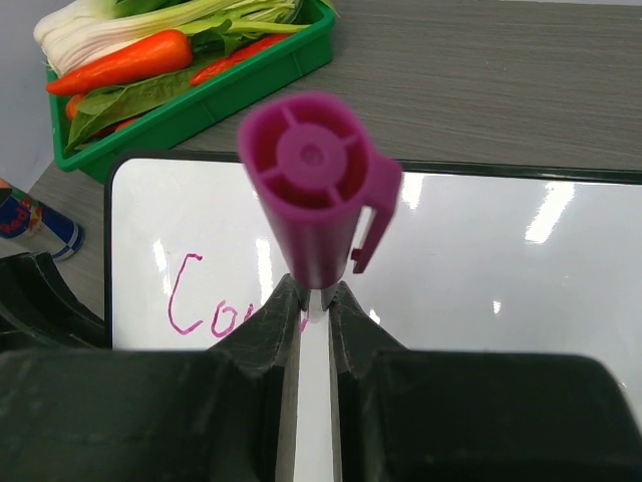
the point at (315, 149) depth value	6 cm
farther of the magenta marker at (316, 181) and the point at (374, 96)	The point at (374, 96)
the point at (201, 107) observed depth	46 cm
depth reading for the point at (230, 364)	4 cm
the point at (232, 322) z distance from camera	23 cm
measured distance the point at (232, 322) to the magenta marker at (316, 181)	19 cm
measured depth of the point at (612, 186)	16 cm
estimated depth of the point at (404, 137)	42 cm
